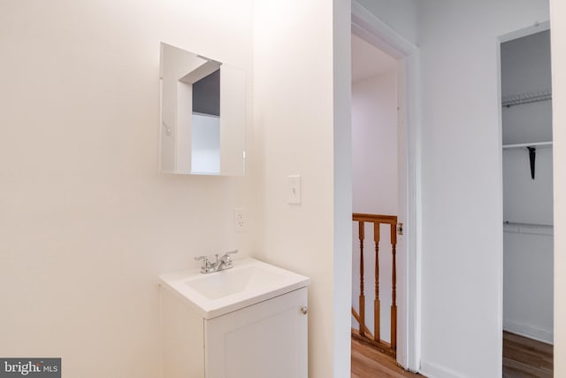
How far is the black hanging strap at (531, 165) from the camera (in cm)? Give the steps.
Edge pixels: (529, 146), (534, 179)
True size ≈ 27.8 cm
Apparent size = sqrt((534 - 529)^2 + (179 - 146)^2) = 33 px
Focal length ≈ 280 px
Distance from the camera = focal length * true size / apparent size = 280 * 27.8 / 33 = 235.9 cm
